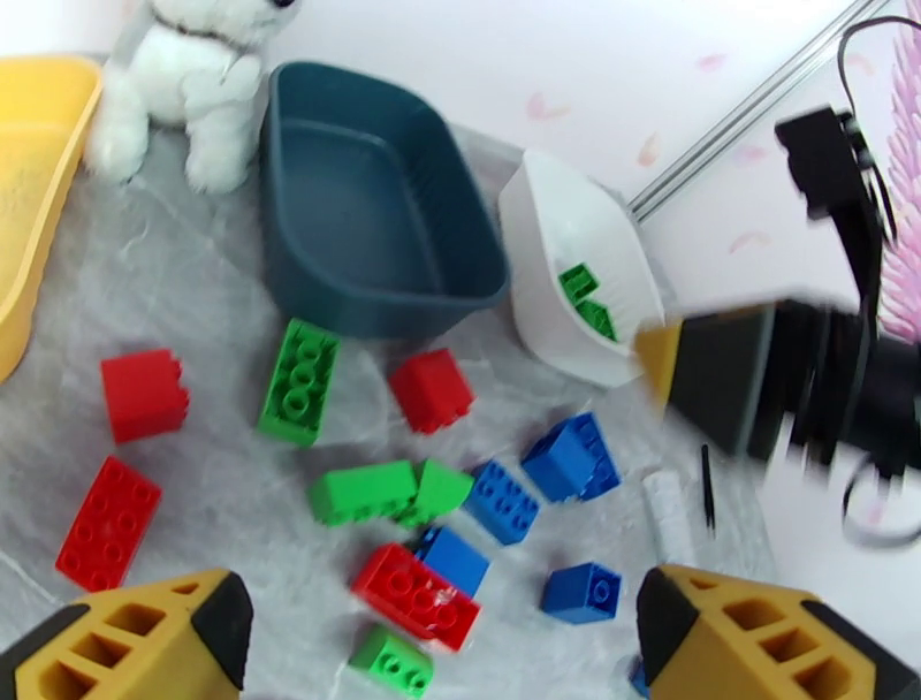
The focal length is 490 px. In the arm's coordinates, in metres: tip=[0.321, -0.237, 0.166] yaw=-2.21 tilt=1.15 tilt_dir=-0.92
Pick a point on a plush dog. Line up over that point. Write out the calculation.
Plush dog: pixel (183, 69)
Spot straight below the gripper: (275, 613)
Error right in the image ≈ -0.147 m
Error up in the image ≈ 0.251 m
Image right, in the arm's axes = (cos(yaw), sin(yaw)) = (cos(-2.21), sin(-2.21)) = (-0.597, -0.803)
Image up, in the arm's axes = (-sin(yaw), cos(yaw)) = (0.803, -0.597)
Move = error right × image right + error up × image up = -0.147 × (-0.597, -0.803) + 0.251 × (0.803, -0.597) = (0.289, -0.032) m
Goal = tip + move = (0.321, -0.237) + (0.289, -0.032) = (0.610, -0.269) m
Distance to move = √(0.289² + (-0.032)²) = 0.291 m
Already lined up (within 0.02 m)? 0.291 ≥ 0.02, so no
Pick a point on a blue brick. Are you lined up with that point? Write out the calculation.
Blue brick: pixel (580, 594)
Spot straight below the gripper: (275, 613)
Error right in the image ≈ 0.172 m
Error up in the image ≈ 0.018 m
Image right, in the arm's axes = (cos(yaw), sin(yaw)) = (cos(-2.21), sin(-2.21)) = (-0.597, -0.803)
Image up, in the arm's axes = (-sin(yaw), cos(yaw)) = (0.803, -0.597)
Move = error right × image right + error up × image up = 0.172 × (-0.597, -0.803) + 0.018 × (0.803, -0.597) = (-0.088, -0.149) m
Goal = tip + move = (0.321, -0.237) + (-0.088, -0.149) = (0.233, -0.386) m
Distance to move = √((-0.088)² + (-0.149)²) = 0.173 m
Lined up (within 0.02 m)? 0.173 ≥ 0.02, so no
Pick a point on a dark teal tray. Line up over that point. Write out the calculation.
Dark teal tray: pixel (385, 249)
Spot straight below the gripper: (275, 613)
Error right in the image ≈ 0.039 m
Error up in the image ≈ 0.262 m
Image right, in the arm's axes = (cos(yaw), sin(yaw)) = (cos(-2.21), sin(-2.21)) = (-0.597, -0.803)
Image up, in the arm's axes = (-sin(yaw), cos(yaw)) = (0.803, -0.597)
Move = error right × image right + error up × image up = 0.039 × (-0.597, -0.803) + 0.262 × (0.803, -0.597) = (0.187, -0.188) m
Goal = tip + move = (0.321, -0.237) + (0.187, -0.188) = (0.508, -0.425) m
Distance to move = √(0.187² + (-0.188)²) = 0.265 m
Already lined up (within 0.02 m)? 0.265 ≥ 0.02, so no
